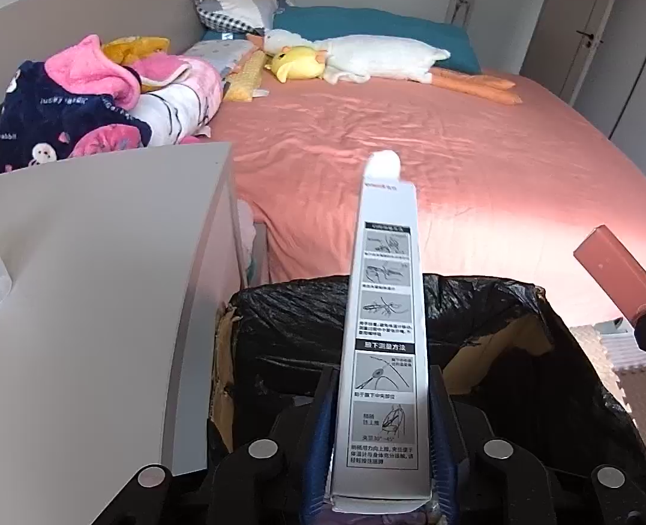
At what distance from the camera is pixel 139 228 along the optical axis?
246mm

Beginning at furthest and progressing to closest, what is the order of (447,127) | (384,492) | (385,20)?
1. (385,20)
2. (447,127)
3. (384,492)

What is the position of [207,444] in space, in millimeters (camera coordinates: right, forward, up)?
(-87, 232, -125)

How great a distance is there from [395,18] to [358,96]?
2.544 ft

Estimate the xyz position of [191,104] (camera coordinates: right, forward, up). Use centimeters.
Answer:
(-30.0, 73.5, 35.0)

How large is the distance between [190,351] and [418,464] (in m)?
0.163

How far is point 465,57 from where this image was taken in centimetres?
151.4

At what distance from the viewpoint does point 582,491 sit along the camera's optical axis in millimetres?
55

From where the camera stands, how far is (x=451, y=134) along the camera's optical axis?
1.043 metres

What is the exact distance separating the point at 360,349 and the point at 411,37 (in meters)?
1.765

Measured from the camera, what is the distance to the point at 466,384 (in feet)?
1.509

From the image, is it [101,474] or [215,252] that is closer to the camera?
[101,474]

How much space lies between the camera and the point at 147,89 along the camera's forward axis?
0.638m

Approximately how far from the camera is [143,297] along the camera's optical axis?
204mm

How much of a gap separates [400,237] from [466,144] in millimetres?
1007

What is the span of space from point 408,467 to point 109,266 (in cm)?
22.0

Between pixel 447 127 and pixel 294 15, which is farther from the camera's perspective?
pixel 294 15

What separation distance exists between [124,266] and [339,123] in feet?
2.995

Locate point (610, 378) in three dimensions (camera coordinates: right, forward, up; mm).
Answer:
(988, 955, -392)

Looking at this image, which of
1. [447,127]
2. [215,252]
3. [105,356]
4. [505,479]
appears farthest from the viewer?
[447,127]

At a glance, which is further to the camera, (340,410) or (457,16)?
(457,16)

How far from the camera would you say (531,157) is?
1.000 meters

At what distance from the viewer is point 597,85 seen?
6.087 ft
